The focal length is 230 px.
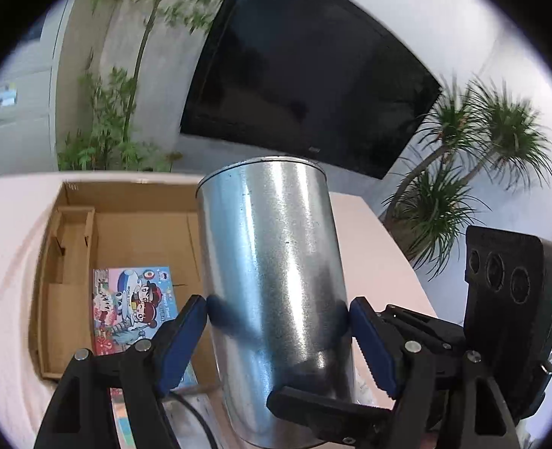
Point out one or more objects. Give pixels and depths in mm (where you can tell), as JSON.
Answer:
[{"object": "cardboard box", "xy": [68, 246]}, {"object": "metal can", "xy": [271, 260], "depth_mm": 97}]

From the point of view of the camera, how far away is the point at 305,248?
10.1cm

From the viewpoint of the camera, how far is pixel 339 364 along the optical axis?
0.091 metres

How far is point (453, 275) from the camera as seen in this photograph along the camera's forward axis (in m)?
1.313

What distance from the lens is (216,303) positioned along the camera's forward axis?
10.4cm

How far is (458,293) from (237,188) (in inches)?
74.71

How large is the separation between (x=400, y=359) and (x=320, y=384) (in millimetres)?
40

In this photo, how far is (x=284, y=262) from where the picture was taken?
0.319 feet

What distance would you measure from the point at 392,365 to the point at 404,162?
5.109ft

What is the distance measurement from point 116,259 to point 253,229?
1.089ft

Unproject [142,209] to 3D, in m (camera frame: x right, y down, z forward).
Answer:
(-0.254, -0.029, 0.388)

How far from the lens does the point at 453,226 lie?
3.609ft

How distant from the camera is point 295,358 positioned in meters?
0.086

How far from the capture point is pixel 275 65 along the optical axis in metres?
0.617

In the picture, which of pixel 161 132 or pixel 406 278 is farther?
pixel 161 132

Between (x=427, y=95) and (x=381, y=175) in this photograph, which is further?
(x=381, y=175)

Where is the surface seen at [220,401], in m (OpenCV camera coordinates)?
(-0.075, 0.236, 0.238)
